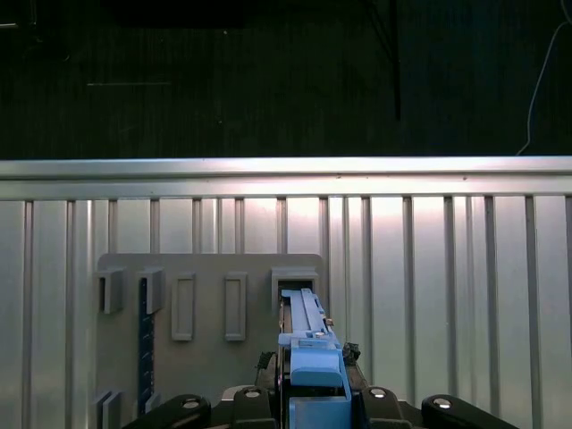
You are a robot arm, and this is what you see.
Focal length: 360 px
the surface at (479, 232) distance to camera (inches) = 13.2
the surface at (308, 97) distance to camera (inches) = 44.7
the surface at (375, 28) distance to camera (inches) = 45.3
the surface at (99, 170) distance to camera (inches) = 13.0
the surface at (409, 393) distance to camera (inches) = 13.0
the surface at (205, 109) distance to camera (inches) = 44.4
